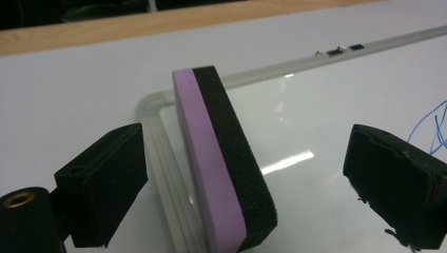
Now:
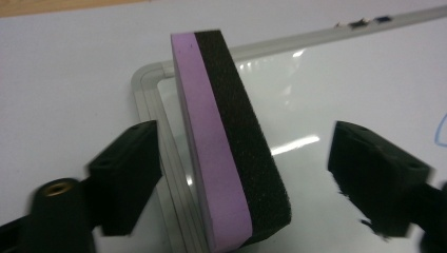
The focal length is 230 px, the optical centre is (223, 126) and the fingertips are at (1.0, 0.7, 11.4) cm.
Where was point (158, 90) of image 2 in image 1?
[160, 116]
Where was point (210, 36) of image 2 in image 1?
[206, 71]
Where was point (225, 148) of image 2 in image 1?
[222, 166]
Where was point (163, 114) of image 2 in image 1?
[166, 138]
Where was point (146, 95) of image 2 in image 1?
[149, 121]
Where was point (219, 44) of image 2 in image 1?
[214, 79]
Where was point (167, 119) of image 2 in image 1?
[169, 142]
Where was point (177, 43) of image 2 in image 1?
[178, 79]
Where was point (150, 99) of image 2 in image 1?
[153, 125]
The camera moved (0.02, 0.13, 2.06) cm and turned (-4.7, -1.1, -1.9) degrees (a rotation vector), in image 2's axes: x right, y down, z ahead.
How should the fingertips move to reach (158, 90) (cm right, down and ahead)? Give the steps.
Match in image 1: (160, 116)
Lens distortion: small
Corrected for the turn = (160, 116) rotated by (4.7, 1.1, 1.9) degrees = (165, 95)
Parallax in x = 165 - 158 = 7 px, too small to triangulate
Estimated depth: about 16.7 cm
Right of the camera = (x - centre x) * depth / focal length = (158 - 223) * 16.7 / 230 = -4.7 cm
Down from the camera = (y - centre y) * depth / focal length = (90 - 126) * 16.7 / 230 = -2.6 cm
Offset = (right, down, depth) - fingertips = (-4.7, -2.6, 16.7) - (1.0, 0.7, 11.4) = (-5.7, -3.3, 5.3) cm
Would the fingertips close on that exact spot? no
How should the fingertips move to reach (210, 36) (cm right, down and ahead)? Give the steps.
Match in image 1: (206, 71)
Lens distortion: small, but the parallax is too slight for a reliable depth
Estimated depth: about 12.4 cm
Right of the camera = (x - centre x) * depth / focal length = (210 - 223) * 12.4 / 230 = -0.7 cm
Down from the camera = (y - centre y) * depth / focal length = (36 - 126) * 12.4 / 230 = -4.9 cm
Offset = (right, down, depth) - fingertips = (-0.7, -4.9, 12.4) - (1.0, 0.7, 11.4) = (-1.7, -5.6, 1.0) cm
Would the fingertips close on that exact spot? no
